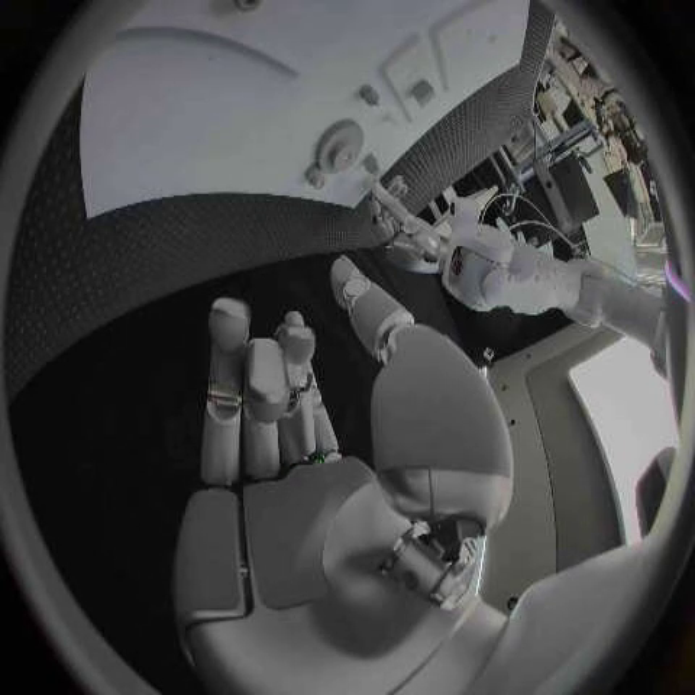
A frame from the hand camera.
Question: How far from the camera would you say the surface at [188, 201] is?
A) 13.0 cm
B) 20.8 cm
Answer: A

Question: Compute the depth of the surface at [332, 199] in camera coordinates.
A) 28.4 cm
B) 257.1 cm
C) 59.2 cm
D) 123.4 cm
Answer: A

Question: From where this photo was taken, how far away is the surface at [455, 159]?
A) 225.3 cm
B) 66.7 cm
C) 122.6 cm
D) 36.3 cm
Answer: D

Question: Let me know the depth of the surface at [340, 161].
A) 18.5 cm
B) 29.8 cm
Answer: A

